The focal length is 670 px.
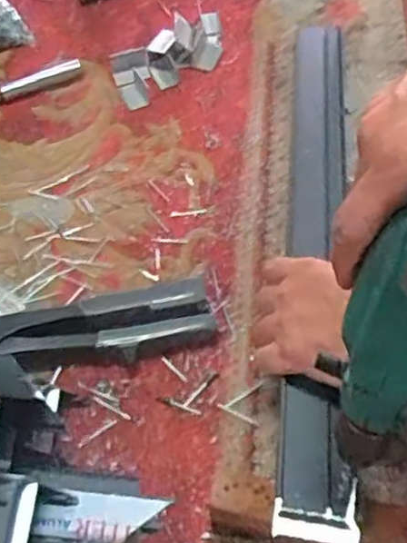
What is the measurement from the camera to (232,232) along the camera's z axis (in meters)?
0.63

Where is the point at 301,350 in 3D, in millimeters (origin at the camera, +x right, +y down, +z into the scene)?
(66, 53, 483)

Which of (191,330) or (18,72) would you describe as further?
(18,72)

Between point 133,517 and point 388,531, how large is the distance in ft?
0.53

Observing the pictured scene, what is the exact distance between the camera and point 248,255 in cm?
61.6

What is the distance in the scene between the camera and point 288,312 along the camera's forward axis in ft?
1.62

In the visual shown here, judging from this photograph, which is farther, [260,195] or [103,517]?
[260,195]

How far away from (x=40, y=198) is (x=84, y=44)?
24.2 cm

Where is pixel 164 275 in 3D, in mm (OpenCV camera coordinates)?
(-35, 3, 606)

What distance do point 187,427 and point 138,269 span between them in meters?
0.15

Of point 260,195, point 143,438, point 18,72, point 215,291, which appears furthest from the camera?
point 18,72

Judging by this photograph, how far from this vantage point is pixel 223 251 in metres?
0.62

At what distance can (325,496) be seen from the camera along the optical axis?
0.46 m

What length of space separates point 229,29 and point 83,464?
0.53 meters

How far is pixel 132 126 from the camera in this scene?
0.71 meters

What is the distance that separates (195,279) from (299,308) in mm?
119

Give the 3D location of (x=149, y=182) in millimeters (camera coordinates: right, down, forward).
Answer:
(-54, -89, 663)

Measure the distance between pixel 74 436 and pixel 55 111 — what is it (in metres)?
0.37

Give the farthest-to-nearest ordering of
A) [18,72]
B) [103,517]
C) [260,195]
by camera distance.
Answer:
[18,72] → [260,195] → [103,517]

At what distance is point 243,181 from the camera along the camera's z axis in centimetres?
66.7

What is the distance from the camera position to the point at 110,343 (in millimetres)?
554

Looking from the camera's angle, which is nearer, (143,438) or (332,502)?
(332,502)

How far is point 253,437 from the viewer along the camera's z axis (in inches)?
20.84
